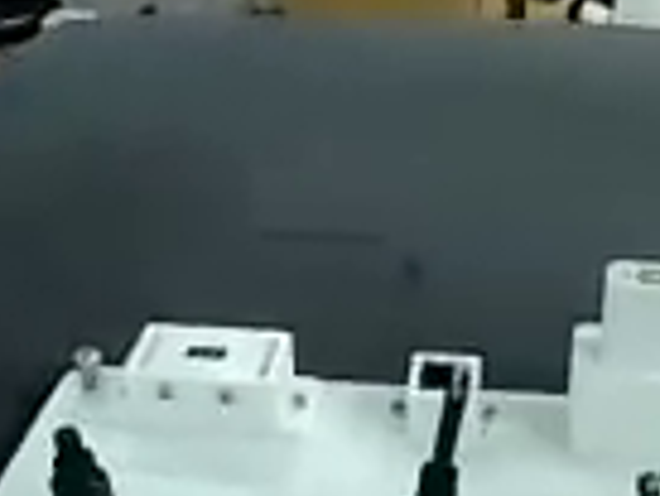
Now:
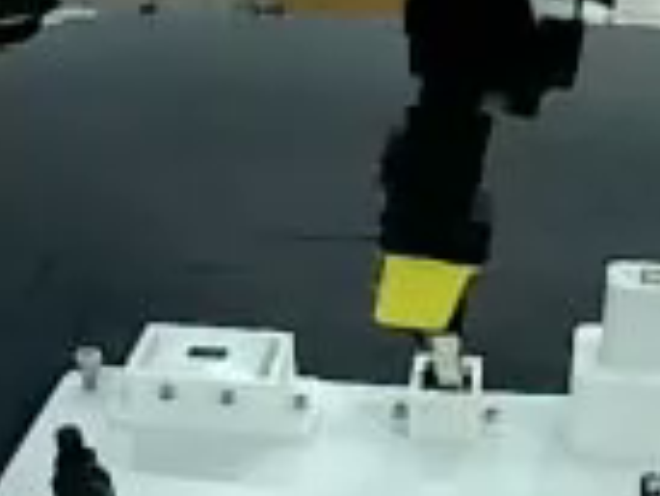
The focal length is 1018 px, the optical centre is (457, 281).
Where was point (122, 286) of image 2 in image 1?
[122, 286]
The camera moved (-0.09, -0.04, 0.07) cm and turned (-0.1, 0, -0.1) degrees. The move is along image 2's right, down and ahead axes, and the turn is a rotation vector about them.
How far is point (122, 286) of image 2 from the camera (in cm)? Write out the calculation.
Same point in image 1: (122, 286)
Lens distortion: too large to triangulate
Depth by eye ≈ 41.1 cm
